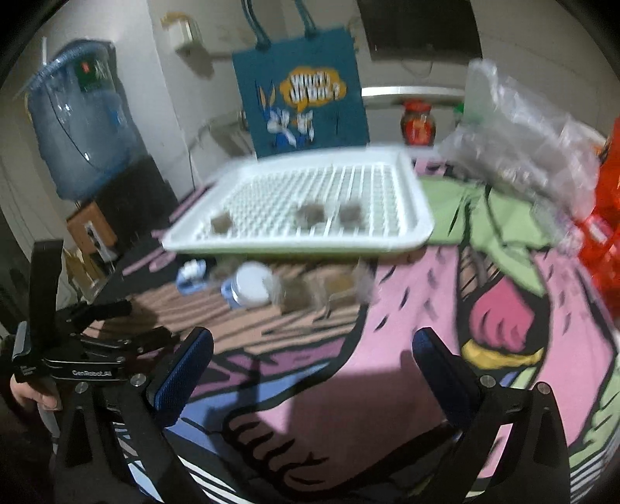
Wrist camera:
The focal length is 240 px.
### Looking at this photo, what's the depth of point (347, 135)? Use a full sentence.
The picture puts point (347, 135) at a depth of 451 millimetres.

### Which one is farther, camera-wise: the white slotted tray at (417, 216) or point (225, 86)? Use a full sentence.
As for the white slotted tray at (417, 216) and point (225, 86), the farther away is point (225, 86).

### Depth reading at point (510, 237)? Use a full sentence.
The z-distance from the camera to point (510, 237) is 198 millimetres.

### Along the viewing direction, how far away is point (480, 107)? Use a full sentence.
In camera coordinates, point (480, 107) has a depth of 244 millimetres.

